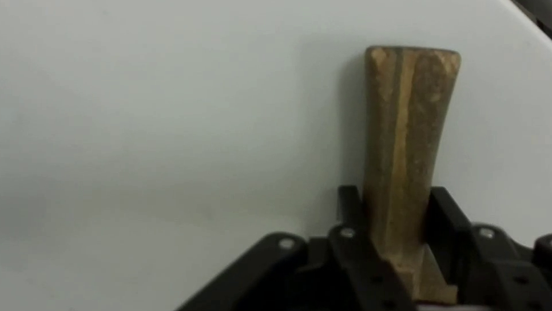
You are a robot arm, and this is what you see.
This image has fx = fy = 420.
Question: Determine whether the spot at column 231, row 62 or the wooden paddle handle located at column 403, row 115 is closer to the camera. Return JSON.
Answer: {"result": "wooden paddle handle located at column 403, row 115"}

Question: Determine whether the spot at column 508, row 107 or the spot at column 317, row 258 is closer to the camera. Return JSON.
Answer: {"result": "spot at column 317, row 258"}

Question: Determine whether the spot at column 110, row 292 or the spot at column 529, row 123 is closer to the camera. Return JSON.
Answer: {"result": "spot at column 529, row 123"}

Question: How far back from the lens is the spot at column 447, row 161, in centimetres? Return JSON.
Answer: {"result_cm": 16.1}

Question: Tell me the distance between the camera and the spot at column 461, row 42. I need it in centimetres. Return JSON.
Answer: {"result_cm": 14.8}

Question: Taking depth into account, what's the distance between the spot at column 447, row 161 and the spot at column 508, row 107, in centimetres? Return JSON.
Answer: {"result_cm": 3.0}

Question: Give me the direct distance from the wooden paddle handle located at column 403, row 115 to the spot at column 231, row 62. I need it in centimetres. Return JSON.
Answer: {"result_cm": 7.1}

